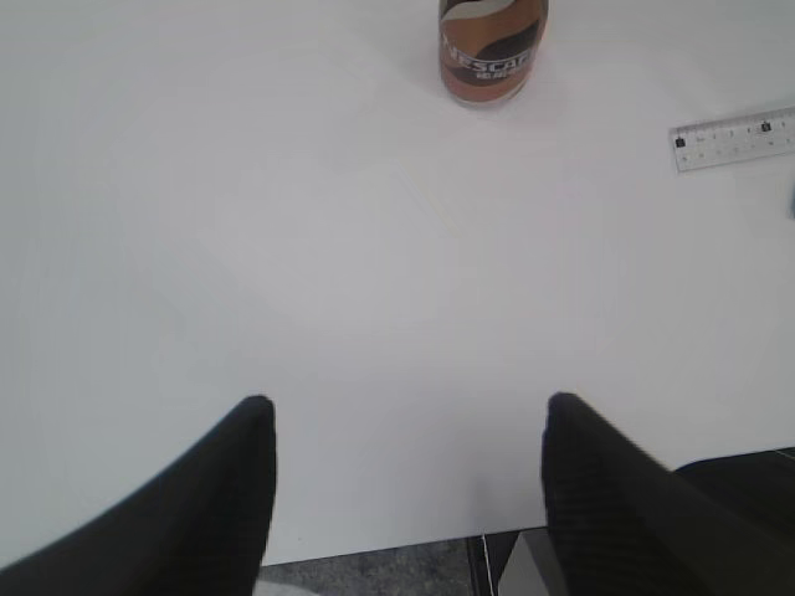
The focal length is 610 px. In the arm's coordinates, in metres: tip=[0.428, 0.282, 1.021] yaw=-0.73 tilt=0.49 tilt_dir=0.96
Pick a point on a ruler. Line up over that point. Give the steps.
Ruler: pixel (713, 143)
Where the gripper would land: (430, 379)
Error right in the image ≈ 0.175 m
Error up in the image ≈ 0.147 m
Image right, in the arm's axes = (cos(yaw), sin(yaw)) = (cos(-0.73), sin(-0.73)) = (0.745, -0.667)
Image up, in the arm's axes = (-sin(yaw), cos(yaw)) = (0.667, 0.745)
Move = error right × image right + error up × image up = 0.175 × (0.745, -0.667) + 0.147 × (0.667, 0.745) = (0.228, -0.007) m
Goal = tip + move = (0.428, 0.282) + (0.228, -0.007) = (0.656, 0.275) m
Length of the move = √(0.228² + (-0.007)²) = 0.228 m
Already lined up (within 0.02 m)? 0.228 ≥ 0.02, so no
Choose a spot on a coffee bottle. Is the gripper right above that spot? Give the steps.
Coffee bottle: pixel (490, 37)
Where the gripper would land: (430, 379)
Error right in the image ≈ 0.032 m
Error up in the image ≈ 0.175 m
Image right, in the arm's axes = (cos(yaw), sin(yaw)) = (cos(-0.73), sin(-0.73)) = (0.745, -0.667)
Image up, in the arm's axes = (-sin(yaw), cos(yaw)) = (0.667, 0.745)
Move = error right × image right + error up × image up = 0.032 × (0.745, -0.667) + 0.175 × (0.667, 0.745) = (0.141, 0.109) m
Goal = tip + move = (0.428, 0.282) + (0.141, 0.109) = (0.569, 0.391) m
Length of the move = √(0.141² + 0.109²) = 0.178 m
Lined up (within 0.02 m)? 0.178 ≥ 0.02, so no
